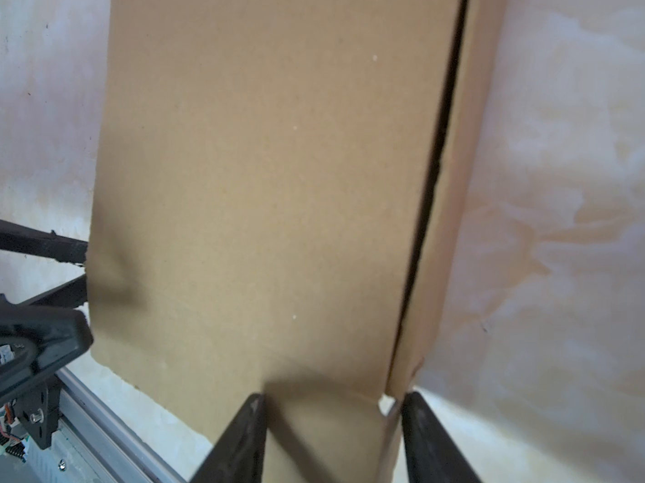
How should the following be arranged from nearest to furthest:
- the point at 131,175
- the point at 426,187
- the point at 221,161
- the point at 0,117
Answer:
the point at 426,187, the point at 221,161, the point at 131,175, the point at 0,117

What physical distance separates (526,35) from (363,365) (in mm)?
115

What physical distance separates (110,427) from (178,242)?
0.239 metres

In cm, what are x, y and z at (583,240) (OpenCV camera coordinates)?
(8.5, 0.0, 9.7)

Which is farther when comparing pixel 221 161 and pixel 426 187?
pixel 221 161

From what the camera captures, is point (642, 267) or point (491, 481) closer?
point (642, 267)

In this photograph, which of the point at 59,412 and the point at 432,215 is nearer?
the point at 432,215

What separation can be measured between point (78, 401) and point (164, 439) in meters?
0.129

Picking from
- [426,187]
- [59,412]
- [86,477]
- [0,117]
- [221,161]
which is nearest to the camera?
[426,187]

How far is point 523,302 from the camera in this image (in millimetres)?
107

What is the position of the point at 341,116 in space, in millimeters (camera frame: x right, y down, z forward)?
(5, -31, 81)

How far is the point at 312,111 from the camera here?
0.280ft

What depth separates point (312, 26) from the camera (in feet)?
0.276

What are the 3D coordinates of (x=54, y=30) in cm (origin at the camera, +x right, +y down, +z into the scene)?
(-23.6, -17.5, 27.5)

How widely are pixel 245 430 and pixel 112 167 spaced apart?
116mm

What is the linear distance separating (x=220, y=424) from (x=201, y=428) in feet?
0.038

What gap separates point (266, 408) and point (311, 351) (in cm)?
2.4

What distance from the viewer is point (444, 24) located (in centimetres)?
6.8

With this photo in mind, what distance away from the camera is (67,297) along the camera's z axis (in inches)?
6.13

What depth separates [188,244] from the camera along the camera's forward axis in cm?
11.3

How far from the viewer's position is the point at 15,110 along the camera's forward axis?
0.328 metres

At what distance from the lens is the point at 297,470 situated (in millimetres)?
94

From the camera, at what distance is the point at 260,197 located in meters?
0.096
